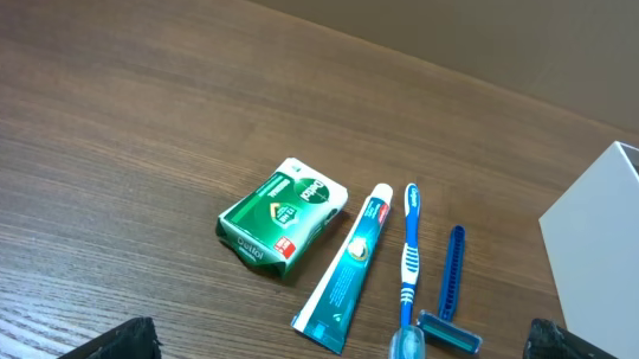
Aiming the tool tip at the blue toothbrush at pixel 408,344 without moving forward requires 4.0 cm to the right and 10.5 cm down.
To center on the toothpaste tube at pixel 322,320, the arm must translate left.
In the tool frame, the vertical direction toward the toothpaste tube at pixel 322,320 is down.
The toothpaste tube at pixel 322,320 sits 23.7 cm from the camera.
